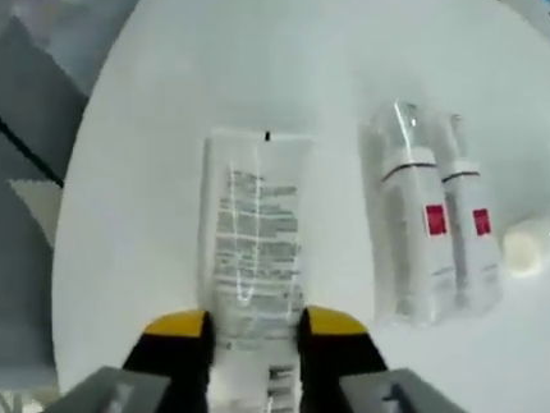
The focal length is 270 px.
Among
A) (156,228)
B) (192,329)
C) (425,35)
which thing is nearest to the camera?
(192,329)

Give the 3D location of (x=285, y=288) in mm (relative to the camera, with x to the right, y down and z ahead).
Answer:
(5, 33, 106)

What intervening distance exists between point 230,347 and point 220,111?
0.126 metres

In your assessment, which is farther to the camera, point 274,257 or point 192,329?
point 274,257

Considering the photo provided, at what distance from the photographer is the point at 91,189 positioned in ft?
0.432

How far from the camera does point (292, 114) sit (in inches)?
6.05

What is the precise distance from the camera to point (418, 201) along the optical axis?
0.116 meters

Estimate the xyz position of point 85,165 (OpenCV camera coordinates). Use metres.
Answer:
(-0.117, -0.024, 0.135)

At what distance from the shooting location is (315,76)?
0.536ft

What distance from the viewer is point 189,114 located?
0.148 meters

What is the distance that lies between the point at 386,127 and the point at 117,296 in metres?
0.177

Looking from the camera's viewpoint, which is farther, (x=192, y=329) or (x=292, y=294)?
(x=292, y=294)

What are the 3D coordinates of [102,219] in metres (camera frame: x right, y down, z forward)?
(-0.096, 0.008, 0.128)

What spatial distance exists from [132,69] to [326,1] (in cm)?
18.1

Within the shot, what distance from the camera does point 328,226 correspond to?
0.139m

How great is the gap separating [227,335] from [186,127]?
115 millimetres

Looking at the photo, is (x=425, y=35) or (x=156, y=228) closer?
(x=156, y=228)

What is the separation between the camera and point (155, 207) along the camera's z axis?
13.3 cm

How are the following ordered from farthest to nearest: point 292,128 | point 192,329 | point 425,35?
point 425,35, point 292,128, point 192,329

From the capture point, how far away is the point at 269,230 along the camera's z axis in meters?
0.106

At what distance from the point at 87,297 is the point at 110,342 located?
28 millimetres

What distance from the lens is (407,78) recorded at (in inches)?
6.81
